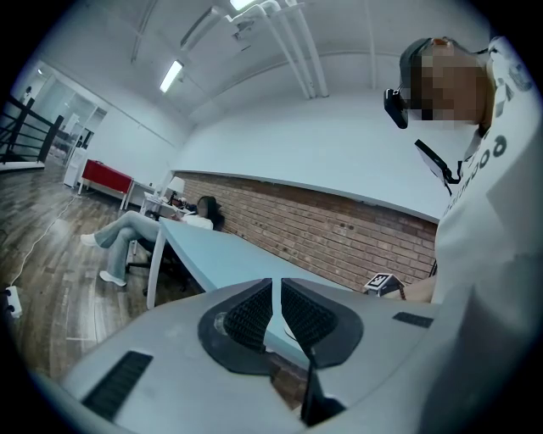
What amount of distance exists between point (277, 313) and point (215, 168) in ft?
6.579

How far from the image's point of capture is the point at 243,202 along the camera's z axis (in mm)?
1507

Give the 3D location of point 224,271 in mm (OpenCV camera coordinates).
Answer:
(-184, 208, 443)

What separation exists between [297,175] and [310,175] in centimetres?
12.7

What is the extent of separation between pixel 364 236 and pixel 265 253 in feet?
2.657

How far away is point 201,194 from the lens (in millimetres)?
2012

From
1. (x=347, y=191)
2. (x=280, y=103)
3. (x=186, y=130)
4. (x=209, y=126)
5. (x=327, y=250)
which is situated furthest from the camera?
(x=186, y=130)

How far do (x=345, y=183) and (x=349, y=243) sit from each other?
18.63 inches

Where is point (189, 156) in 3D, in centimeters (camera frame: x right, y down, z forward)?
(-197.5, -142.9, 254.7)

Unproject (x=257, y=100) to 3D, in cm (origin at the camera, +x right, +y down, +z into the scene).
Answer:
(-30.4, -225.2, 195.8)

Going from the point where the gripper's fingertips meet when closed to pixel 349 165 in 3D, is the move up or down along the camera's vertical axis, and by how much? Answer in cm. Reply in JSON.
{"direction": "up", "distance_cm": 47.6}

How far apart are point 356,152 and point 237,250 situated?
4.064 feet

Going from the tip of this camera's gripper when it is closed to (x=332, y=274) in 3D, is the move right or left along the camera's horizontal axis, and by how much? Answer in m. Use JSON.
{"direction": "right", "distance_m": 0.451}

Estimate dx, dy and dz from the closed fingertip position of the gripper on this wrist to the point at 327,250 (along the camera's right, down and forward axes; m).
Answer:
(0.432, 0.220, 0.857)

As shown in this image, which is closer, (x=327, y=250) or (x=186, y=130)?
(x=327, y=250)

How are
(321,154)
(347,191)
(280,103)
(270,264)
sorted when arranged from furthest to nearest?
(280,103) → (321,154) → (347,191) → (270,264)

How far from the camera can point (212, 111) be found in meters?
2.538

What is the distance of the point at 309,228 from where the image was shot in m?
1.085

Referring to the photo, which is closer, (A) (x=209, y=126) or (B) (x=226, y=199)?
(B) (x=226, y=199)

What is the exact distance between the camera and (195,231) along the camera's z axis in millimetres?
802

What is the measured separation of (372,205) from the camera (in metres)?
0.885

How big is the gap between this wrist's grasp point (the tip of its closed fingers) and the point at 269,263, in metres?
0.752

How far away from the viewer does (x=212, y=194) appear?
185.3cm

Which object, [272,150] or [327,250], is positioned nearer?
[327,250]

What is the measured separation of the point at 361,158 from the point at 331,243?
763mm

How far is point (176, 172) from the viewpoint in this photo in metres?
3.037

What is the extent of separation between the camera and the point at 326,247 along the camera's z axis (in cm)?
98.0
